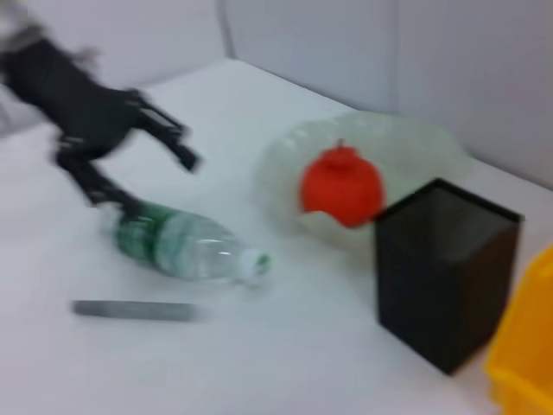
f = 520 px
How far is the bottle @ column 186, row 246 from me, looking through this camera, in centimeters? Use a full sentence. The bottle @ column 186, row 246 appears at a camera distance of 46.9 centimetres.
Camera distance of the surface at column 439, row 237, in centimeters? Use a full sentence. The surface at column 439, row 237 has a depth from the camera of 35.3 centimetres.
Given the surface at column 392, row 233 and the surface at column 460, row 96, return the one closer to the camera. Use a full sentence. Of the surface at column 392, row 233 and the surface at column 460, row 96, the shallower in depth is the surface at column 392, row 233.
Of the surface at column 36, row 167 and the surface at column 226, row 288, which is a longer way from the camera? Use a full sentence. For the surface at column 36, row 167 versus the surface at column 226, row 288, the deeper object is the surface at column 36, row 167.
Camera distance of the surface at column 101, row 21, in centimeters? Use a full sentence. The distance from the camera to the surface at column 101, row 21 comes out to 83.7 centimetres.
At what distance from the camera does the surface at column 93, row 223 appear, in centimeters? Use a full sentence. The distance from the camera to the surface at column 93, row 223 is 59.9 centimetres.
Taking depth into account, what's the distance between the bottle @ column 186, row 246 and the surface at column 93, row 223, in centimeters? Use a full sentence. The direct distance between the bottle @ column 186, row 246 and the surface at column 93, row 223 works out to 18.4 centimetres.
